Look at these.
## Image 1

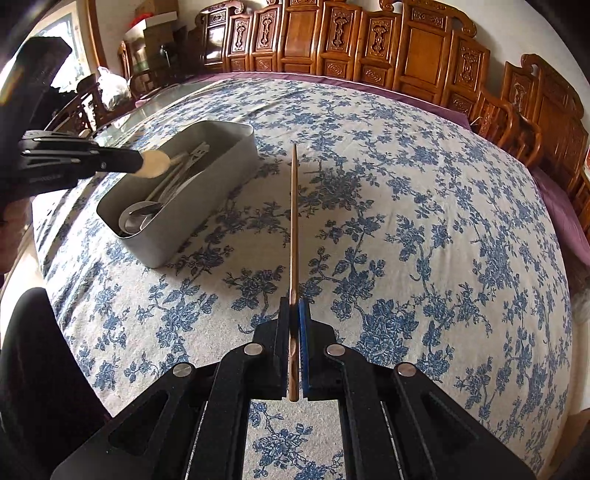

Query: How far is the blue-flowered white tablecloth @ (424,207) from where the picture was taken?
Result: 0.247 m
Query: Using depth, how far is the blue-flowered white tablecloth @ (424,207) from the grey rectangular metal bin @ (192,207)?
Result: 0.270 m
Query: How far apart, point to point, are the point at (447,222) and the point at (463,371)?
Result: 0.176 m
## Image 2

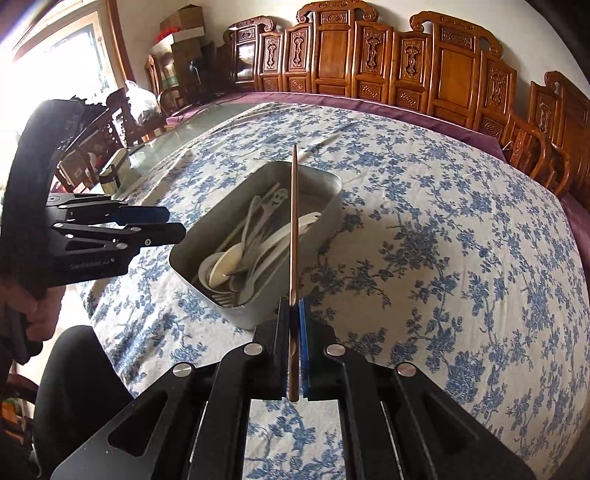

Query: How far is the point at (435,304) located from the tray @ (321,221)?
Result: 0.158 m
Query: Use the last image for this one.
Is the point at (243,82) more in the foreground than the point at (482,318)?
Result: no
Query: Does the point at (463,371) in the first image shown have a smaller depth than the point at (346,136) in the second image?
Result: yes
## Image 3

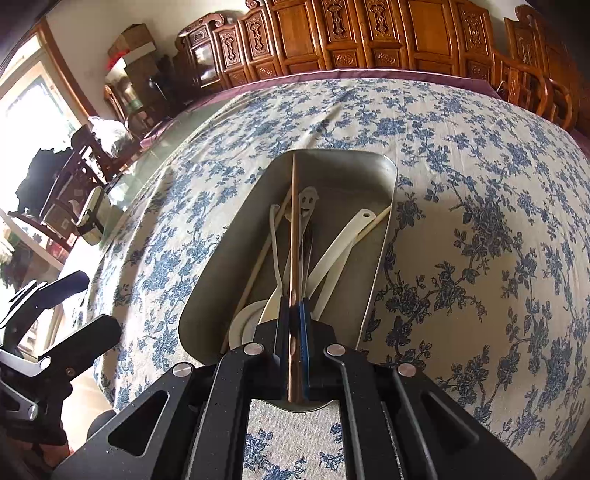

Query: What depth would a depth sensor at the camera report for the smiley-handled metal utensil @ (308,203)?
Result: 0.210 m
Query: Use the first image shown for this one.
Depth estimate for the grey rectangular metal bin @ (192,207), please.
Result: 0.215 m
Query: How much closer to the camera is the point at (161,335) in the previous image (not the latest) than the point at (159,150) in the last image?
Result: 0.339 m
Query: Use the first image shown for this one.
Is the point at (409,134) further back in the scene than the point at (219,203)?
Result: yes
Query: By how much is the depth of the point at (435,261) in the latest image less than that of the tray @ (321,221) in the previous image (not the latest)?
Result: 0.069 m
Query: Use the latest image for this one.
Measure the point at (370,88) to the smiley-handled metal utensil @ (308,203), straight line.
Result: 0.407 m
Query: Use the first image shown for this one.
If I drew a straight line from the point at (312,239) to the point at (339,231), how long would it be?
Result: 0.029 m
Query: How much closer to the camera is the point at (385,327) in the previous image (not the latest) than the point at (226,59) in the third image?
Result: 0.857 m
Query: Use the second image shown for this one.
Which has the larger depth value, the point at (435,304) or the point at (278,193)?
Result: the point at (278,193)
